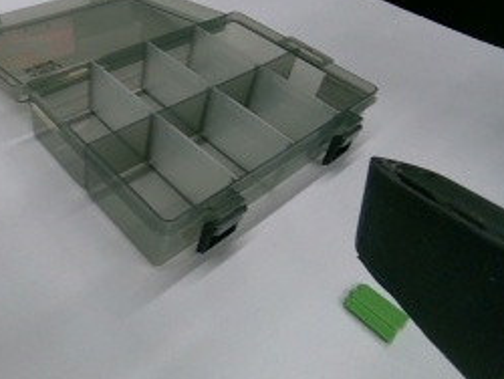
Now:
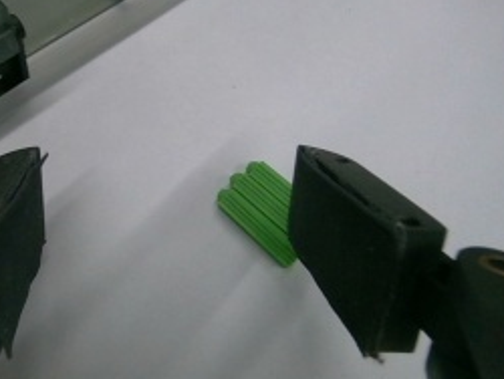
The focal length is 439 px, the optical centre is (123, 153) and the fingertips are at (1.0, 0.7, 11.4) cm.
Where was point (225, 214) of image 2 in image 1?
[348, 310]
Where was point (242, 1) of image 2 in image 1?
[337, 191]
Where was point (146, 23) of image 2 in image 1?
[285, 201]
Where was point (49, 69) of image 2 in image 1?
[241, 226]
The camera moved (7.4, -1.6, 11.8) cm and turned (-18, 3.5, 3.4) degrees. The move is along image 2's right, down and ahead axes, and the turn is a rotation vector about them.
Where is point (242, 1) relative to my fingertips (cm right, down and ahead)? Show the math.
In image 1: (337, 191)
Lens distortion: small
With the camera's turn undone = (337, 191) rotated by (18, -3.5, -3.4) degrees = (308, 40)
Shift in x = 308 - 242 = 66 px
Pixels from centre = 308 - 123 = 185 px
Depth = (focal length * move right - pixels from centre * move ahead) / shift = (439 * 7.4 - 185 * 11.8) / 66 = (3248.6 - 2183) / 66 = 1065.6 / 66 = 16.1 cm
Right of the camera = (x - centre x) * depth / focal length = (242 - 123) * 16.1 / 439 = 4.4 cm
Down from the camera = (y - centre y) * depth / focal length = (1 - 153) * 16.1 / 439 = -5.6 cm
Offset = (right, down, depth) - fingertips = (4.4, -5.6, 16.1) - (1.0, 0.7, 11.4) = (3.4, -6.3, 4.7) cm
Is that point where the fingertips would close? no
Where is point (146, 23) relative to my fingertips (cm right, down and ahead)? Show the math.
In image 1: (285, 201)
Lens distortion: small
With the camera's turn undone = (285, 201) rotated by (18, -3.5, -3.4) degrees = (256, 53)
Shift in x = 256 - 146 = 110 px
Pixels from centre = 256 - 123 = 133 px
Depth = (focal length * move right - pixels from centre * move ahead) / shift = (439 * 7.4 - 133 * 11.8) / 110 = (3248.6 - 1569.4) / 110 = 1679.2 / 110 = 15.3 cm
Right of the camera = (x - centre x) * depth / focal length = (146 - 123) * 15.3 / 439 = 0.8 cm
Down from the camera = (y - centre y) * depth / focal length = (23 - 153) * 15.3 / 439 = -4.5 cm
Offset = (right, down, depth) - fingertips = (0.8, -4.5, 15.3) - (1.0, 0.7, 11.4) = (-0.2, -5.2, 3.9) cm
Is that point where the fingertips would close? no
